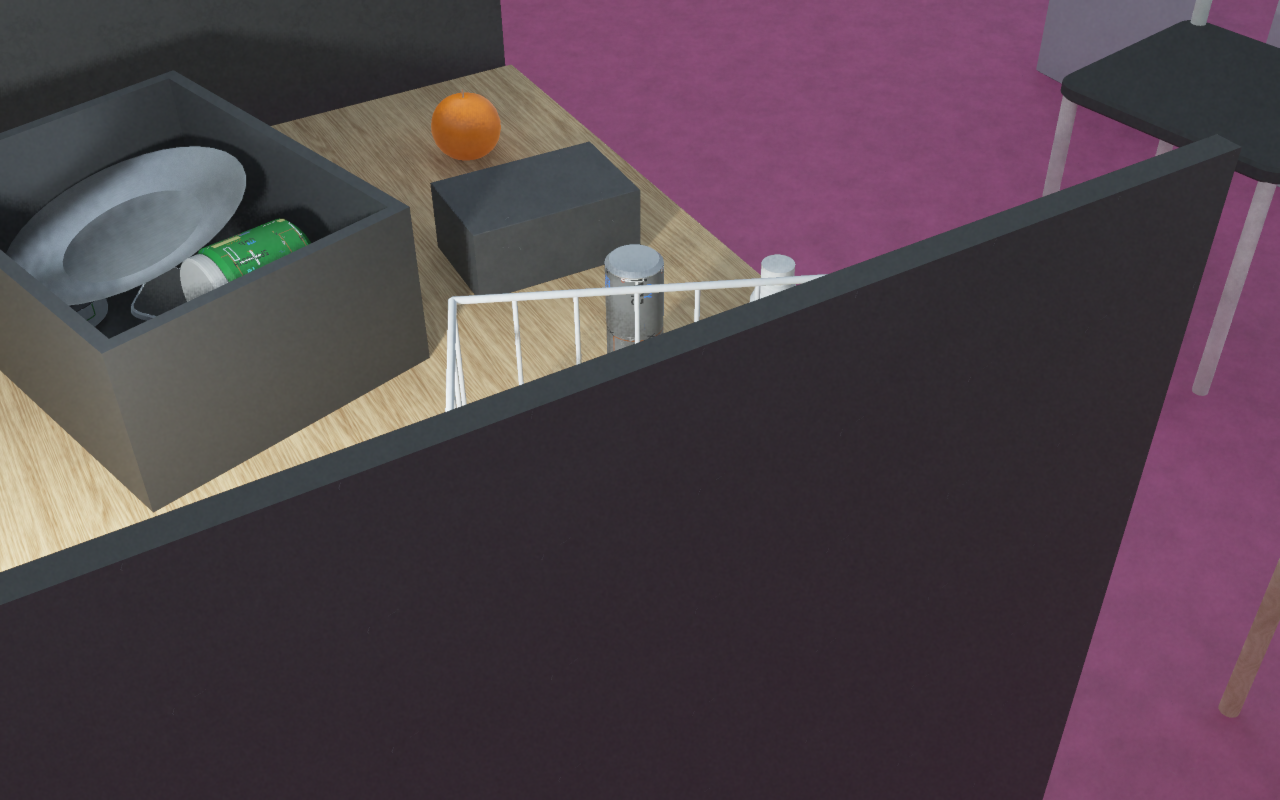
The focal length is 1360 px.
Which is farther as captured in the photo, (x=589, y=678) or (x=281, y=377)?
(x=281, y=377)

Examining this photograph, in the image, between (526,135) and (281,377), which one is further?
(526,135)

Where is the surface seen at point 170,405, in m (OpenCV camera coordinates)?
(-0.387, 0.005, 1.118)

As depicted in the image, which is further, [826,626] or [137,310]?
[137,310]

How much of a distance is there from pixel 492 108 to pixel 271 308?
533 mm

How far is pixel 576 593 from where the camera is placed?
0.765 m

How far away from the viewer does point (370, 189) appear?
4.058 ft

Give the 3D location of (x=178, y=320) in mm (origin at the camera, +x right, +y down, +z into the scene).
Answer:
(-369, -64, 1086)

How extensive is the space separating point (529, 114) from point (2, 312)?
0.720 meters

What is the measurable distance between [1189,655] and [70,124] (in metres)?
1.628

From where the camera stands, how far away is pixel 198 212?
1.309 meters

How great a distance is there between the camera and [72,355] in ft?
3.634

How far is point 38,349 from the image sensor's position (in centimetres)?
117.4

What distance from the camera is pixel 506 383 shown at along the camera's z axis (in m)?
1.288

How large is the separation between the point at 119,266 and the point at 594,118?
2095 mm

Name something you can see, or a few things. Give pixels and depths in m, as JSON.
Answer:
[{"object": "plate", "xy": [130, 222], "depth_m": 1.327}]

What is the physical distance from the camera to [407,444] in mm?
647

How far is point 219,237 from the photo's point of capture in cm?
148.7
